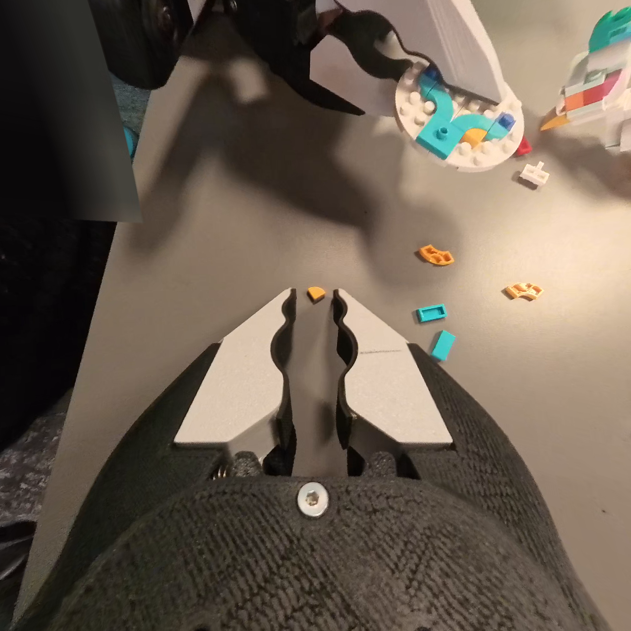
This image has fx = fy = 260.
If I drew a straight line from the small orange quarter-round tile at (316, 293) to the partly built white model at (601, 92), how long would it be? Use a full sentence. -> A straight line from the small orange quarter-round tile at (316, 293) to the partly built white model at (601, 92) would be 20.4 centimetres long.
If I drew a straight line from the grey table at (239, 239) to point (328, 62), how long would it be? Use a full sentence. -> A straight line from the grey table at (239, 239) to point (328, 62) would be 10.8 centimetres long.
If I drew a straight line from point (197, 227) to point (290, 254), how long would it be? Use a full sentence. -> A straight line from point (197, 227) to point (290, 254) would be 6.1 centimetres long.
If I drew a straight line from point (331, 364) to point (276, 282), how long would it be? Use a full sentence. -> A straight line from point (331, 364) to point (276, 282) would be 5.8 centimetres long.
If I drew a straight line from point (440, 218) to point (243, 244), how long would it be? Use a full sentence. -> A straight line from point (440, 218) to point (243, 244) would be 12.8 centimetres long.
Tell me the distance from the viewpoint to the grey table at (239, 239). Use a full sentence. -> The z-distance from the camera to the grey table at (239, 239) is 16.5 centimetres.
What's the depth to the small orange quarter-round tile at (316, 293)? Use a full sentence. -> The small orange quarter-round tile at (316, 293) sits 15.4 centimetres from the camera.
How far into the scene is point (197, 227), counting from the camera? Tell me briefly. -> The camera sees point (197, 227) at a depth of 16.6 centimetres.
